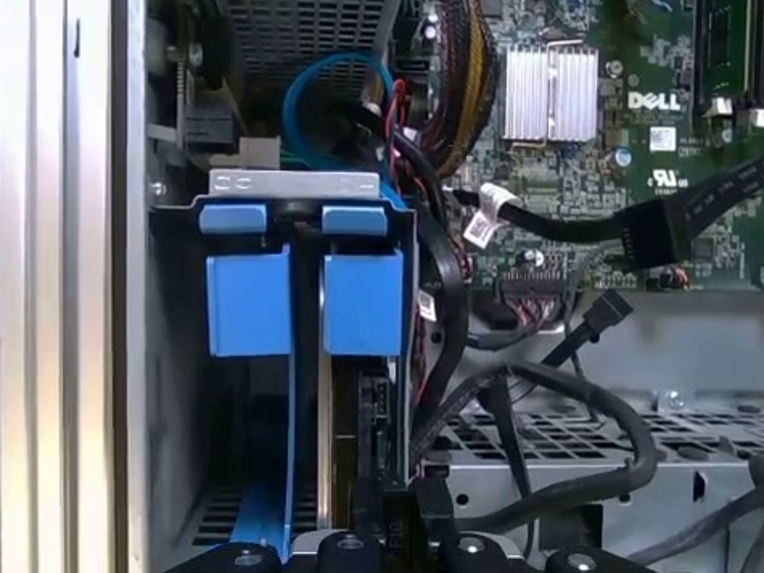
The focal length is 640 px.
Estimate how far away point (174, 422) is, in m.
0.196
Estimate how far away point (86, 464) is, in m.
0.316
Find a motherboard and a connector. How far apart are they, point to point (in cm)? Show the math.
Motherboard: at (674, 66), depth ≈ 30.3 cm
Connector: at (657, 230), depth ≈ 13.0 cm
Gap in the image plane ≈ 13.7 cm
Depth gap = 30.3 − 13.0 = 17.3 cm
Straight-line distance = √(gap in the image plane² + depth gap²) = √(13.7² + 17.3²) = 22.1 cm
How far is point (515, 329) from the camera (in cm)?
29.9
